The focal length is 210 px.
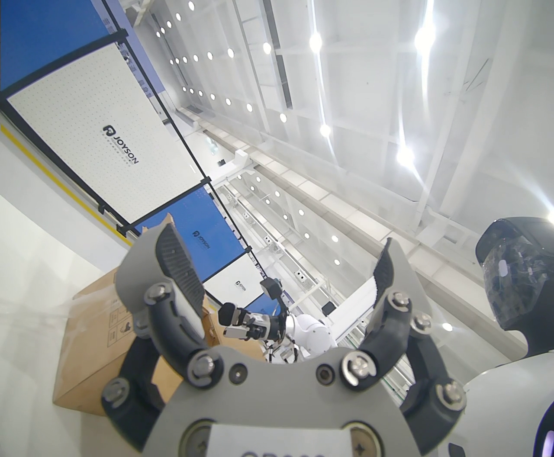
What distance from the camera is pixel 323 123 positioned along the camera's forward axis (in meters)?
5.092

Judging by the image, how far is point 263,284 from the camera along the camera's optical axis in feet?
1.617

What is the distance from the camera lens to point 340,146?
5.228 m

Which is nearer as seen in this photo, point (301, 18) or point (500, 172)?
point (500, 172)

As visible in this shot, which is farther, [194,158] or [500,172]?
[500,172]

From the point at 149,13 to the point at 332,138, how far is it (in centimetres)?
839.0

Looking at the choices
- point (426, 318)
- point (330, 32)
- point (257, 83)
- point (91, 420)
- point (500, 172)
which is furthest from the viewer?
point (257, 83)

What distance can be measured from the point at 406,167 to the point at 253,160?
510.4 centimetres

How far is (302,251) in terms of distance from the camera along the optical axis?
7.751m

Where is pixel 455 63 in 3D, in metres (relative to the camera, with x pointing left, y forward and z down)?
(-2.458, 2.651, -2.346)

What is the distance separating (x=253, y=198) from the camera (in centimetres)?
842.0

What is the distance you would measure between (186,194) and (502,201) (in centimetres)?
500.3

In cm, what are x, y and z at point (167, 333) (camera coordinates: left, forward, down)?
(3.8, 6.6, 3.4)

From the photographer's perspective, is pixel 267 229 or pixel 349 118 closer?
pixel 349 118

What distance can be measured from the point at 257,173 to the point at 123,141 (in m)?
6.179

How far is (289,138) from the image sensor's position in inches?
250.59

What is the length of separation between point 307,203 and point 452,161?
3987mm

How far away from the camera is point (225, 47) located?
569.0 centimetres

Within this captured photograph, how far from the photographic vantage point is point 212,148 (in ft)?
27.181

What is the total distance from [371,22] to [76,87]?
405.2cm

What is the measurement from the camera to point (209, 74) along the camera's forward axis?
7152 millimetres

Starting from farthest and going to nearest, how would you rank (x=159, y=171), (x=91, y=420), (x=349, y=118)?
(x=349, y=118)
(x=159, y=171)
(x=91, y=420)

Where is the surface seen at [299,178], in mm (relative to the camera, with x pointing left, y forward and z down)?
(-566, 6919, -1677)
